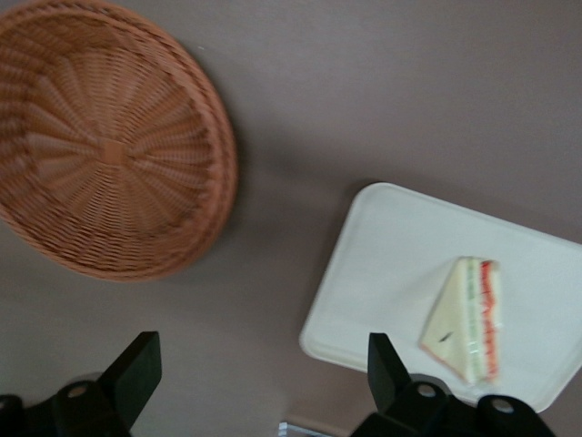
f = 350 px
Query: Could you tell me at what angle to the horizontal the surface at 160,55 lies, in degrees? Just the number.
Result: 63
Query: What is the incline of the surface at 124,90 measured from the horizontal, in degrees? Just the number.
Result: 1
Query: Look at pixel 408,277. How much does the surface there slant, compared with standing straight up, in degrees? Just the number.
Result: 90
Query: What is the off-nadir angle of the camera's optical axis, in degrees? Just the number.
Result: 20
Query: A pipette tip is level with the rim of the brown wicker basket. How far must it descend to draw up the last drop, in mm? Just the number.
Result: 46
